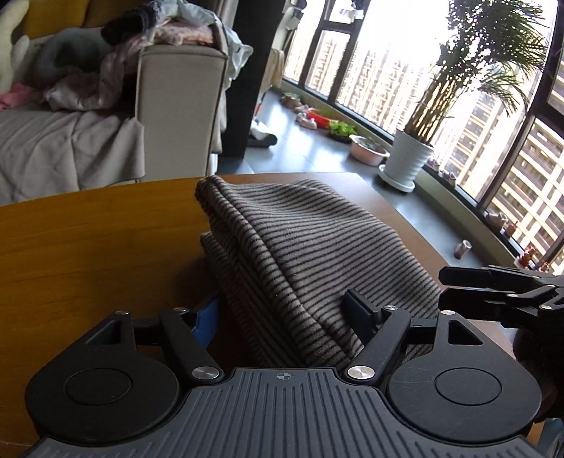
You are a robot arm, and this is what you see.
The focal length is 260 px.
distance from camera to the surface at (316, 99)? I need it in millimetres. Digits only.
2874

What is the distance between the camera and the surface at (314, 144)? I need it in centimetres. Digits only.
209.6

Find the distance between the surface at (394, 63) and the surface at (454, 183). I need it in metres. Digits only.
1.290

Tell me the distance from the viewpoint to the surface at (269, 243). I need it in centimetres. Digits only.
12.9

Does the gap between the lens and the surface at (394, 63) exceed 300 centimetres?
No.

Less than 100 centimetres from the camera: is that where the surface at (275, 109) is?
No.

